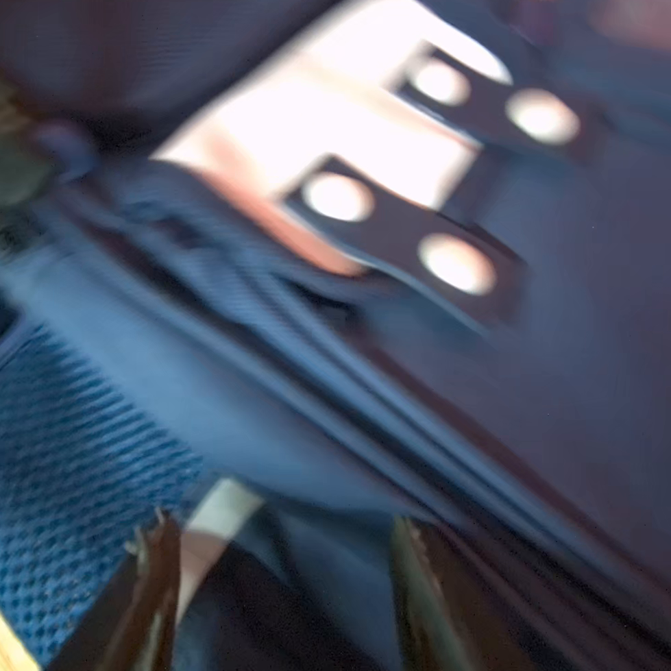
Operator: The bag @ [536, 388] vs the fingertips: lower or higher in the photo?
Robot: higher
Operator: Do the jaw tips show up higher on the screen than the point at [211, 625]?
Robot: yes
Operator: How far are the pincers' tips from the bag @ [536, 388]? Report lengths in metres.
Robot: 0.061 metres
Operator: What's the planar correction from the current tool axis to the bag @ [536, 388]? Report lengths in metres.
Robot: right 0.055 metres, up 0.021 metres
